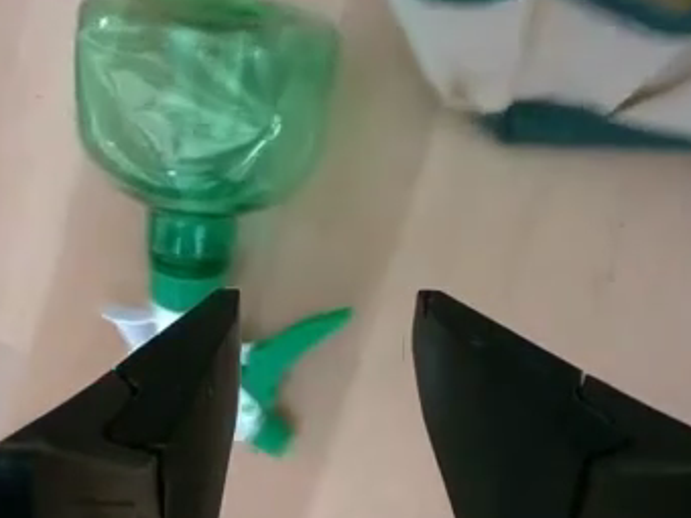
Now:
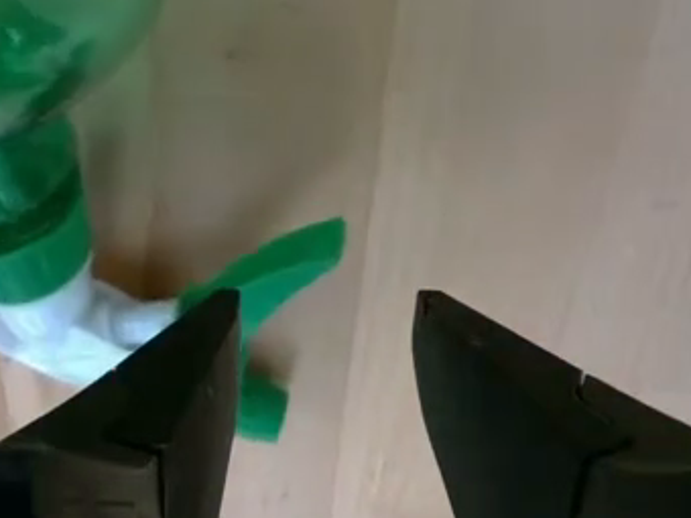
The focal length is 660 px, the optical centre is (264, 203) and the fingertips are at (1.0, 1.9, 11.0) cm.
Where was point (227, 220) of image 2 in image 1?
[292, 306]
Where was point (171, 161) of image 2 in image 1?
[273, 269]
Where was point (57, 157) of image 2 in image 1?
[227, 240]
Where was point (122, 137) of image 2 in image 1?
[251, 253]
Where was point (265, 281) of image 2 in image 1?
[294, 333]
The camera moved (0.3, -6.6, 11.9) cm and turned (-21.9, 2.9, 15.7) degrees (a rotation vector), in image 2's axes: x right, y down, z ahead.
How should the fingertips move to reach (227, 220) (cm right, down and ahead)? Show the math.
In image 1: (292, 306)
Lens distortion: small
Corrected for the turn = (292, 306) rotated by (21.9, -2.9, -15.7) degrees = (251, 46)
Disparity in y = 46 - 220 = -174 px
Pixels from centre = 46 - 203 = -157 px
Depth = (focal length * move down - pixels from centre * move ahead) / disparity = (660 * (-6.6) - (-157) * 11.9) / (-174) = (-4356 - (-1868.3)) / (-174) = -2487.7 / (-174) = 14.3 cm
Right of the camera = (x - centre x) * depth / focal length = (227 - 264) * 14.3 / 660 = -0.8 cm
Down from the camera = (y - centre y) * depth / focal length = (220 - 203) * 14.3 / 660 = 0.4 cm
From the fingertips = (right, down, depth) - fingertips = (-0.8, 0.4, 14.3) - (1.0, 1.9, 11.0) = (-1.8, -1.5, 3.3) cm
If I closed now, would that point be between the fingertips? no
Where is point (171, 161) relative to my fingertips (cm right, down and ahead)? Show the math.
In image 1: (273, 269)
Lens distortion: small
Corrected for the turn = (273, 269) rotated by (21.9, -2.9, -15.7) degrees = (222, 14)
Disparity in y = 14 - 161 = -147 px
Pixels from centre = 14 - 203 = -189 px
Depth = (focal length * move down - pixels from centre * move ahead) / disparity = (660 * (-6.6) - (-189) * 11.9) / (-147) = (-4356 - (-2249.1)) / (-147) = -2106.9 / (-147) = 14.3 cm
Right of the camera = (x - centre x) * depth / focal length = (171 - 264) * 14.3 / 660 = -2.0 cm
Down from the camera = (y - centre y) * depth / focal length = (161 - 203) * 14.3 / 660 = -0.9 cm
From the fingertips = (right, down, depth) - fingertips = (-2.0, -0.9, 14.3) - (1.0, 1.9, 11.0) = (-3.0, -2.8, 3.3) cm
If I closed now, would that point be between the fingertips? no
